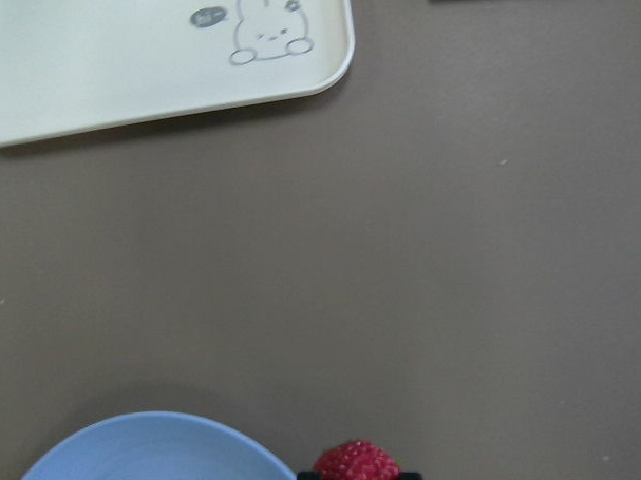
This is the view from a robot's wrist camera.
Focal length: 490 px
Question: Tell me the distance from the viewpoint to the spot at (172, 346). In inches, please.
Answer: Roughly 12.5 inches.

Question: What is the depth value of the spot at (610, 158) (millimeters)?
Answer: Roughly 294 millimeters.

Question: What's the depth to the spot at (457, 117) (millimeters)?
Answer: Roughly 314 millimeters.

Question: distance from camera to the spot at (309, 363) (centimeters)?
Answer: Roughly 30.1 centimeters.

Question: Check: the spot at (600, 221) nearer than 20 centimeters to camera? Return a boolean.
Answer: False

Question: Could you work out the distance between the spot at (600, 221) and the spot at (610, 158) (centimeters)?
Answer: Roughly 3.9 centimeters.

